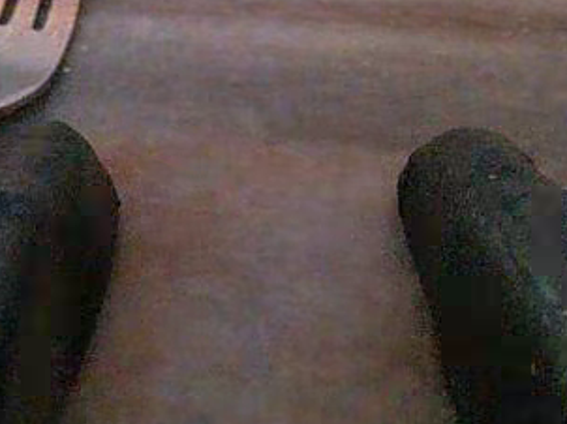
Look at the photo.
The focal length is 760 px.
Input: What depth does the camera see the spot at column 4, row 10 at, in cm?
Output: 11.4cm.
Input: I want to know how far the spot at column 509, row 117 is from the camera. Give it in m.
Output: 0.115m.
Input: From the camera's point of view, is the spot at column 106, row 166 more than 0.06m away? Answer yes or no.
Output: Yes.
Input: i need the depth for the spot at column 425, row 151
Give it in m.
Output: 0.104m.
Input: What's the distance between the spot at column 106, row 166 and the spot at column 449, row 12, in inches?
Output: 2.4in.
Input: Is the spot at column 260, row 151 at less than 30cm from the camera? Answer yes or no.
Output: Yes.
